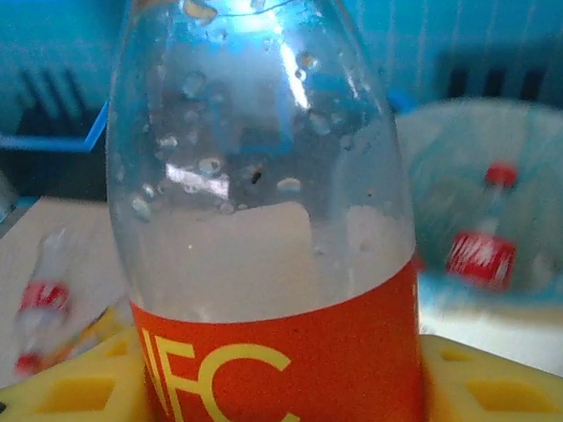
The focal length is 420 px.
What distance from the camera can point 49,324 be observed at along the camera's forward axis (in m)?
0.631

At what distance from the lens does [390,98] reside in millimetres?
560

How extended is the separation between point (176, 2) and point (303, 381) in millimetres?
64

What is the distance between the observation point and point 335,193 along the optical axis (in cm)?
6.6

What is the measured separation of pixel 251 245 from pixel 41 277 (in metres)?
0.720

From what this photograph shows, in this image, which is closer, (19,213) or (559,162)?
(559,162)

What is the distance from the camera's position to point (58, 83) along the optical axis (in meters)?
0.682

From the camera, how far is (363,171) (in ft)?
0.228

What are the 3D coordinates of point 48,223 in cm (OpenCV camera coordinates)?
(-46.5, 2.5, 84.3)

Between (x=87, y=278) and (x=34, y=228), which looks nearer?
(x=87, y=278)

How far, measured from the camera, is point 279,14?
68 mm

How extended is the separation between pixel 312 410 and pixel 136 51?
6.5cm

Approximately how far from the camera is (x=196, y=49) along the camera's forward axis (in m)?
0.068

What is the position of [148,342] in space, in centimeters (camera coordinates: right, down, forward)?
(-2.2, 2.2, 7.1)

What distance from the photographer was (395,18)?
0.489 m

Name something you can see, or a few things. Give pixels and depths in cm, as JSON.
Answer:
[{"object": "orange-label bottle", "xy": [265, 208], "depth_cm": 6.4}, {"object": "red-cap bottle", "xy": [481, 248], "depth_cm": 40.9}]

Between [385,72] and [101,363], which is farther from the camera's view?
[385,72]

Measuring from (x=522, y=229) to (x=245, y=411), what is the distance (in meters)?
0.503
